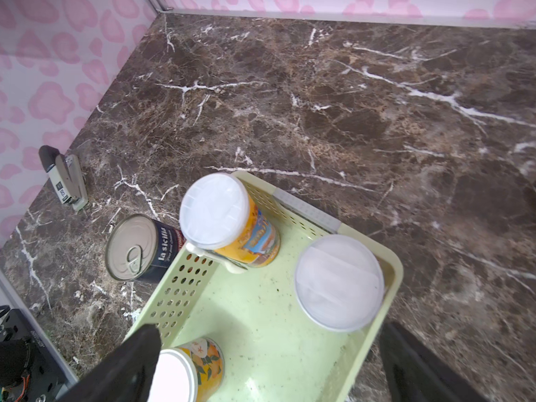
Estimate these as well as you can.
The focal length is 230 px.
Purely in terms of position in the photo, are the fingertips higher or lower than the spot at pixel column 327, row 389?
higher
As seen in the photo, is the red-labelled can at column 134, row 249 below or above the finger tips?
above
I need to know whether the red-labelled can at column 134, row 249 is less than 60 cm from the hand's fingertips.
yes
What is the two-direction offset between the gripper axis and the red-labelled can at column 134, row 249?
left by 15.6 cm / down by 7.6 cm
